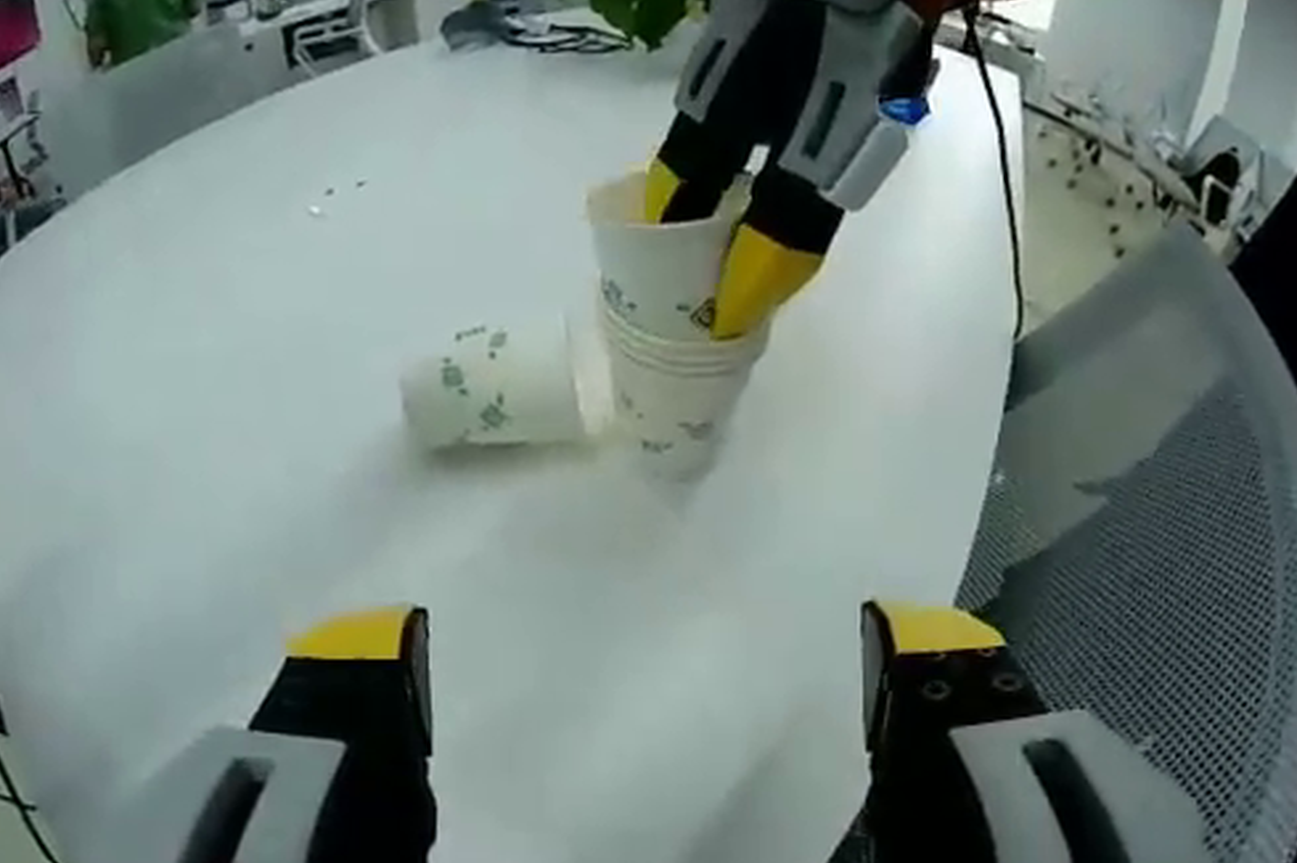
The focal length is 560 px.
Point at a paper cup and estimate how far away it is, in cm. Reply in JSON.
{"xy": [657, 266], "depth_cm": 20.1}
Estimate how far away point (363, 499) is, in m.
0.253
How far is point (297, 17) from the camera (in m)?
1.946
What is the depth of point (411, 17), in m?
2.463
